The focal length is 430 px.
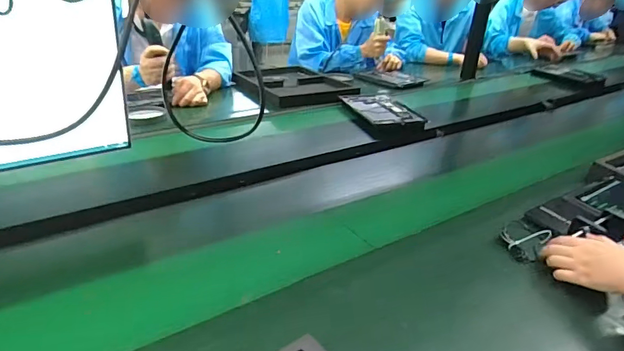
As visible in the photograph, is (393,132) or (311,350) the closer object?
(311,350)

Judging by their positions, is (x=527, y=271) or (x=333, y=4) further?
(x=333, y=4)

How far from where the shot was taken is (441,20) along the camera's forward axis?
6.026 ft

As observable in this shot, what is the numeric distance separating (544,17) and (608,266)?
1848 millimetres

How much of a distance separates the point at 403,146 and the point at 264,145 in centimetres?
37.1

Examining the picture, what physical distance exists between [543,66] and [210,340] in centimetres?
163.4

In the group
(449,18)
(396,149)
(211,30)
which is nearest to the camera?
(396,149)

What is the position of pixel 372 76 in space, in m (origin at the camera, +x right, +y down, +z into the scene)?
(0.221, -0.359, 1.569)

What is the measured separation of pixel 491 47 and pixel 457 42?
14.3 centimetres

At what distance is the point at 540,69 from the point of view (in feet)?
5.332

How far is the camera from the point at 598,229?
2.189 feet

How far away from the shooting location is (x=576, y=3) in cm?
198.5

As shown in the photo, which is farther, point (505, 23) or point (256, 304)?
point (505, 23)

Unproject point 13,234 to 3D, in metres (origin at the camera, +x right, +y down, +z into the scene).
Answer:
(-0.434, 0.085, 0.624)

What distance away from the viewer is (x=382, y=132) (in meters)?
1.080

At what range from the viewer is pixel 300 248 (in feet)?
2.231

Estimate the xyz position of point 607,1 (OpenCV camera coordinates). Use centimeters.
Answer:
(141.2, -83.1, 205.5)

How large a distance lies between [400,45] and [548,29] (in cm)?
79.6

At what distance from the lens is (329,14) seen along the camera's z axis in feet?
5.351

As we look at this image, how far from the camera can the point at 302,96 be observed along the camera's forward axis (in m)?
1.331

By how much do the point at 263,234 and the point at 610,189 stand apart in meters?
0.629

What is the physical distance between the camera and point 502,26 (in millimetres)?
1811

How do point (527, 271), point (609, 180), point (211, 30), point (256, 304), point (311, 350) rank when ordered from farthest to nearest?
point (211, 30)
point (609, 180)
point (527, 271)
point (256, 304)
point (311, 350)
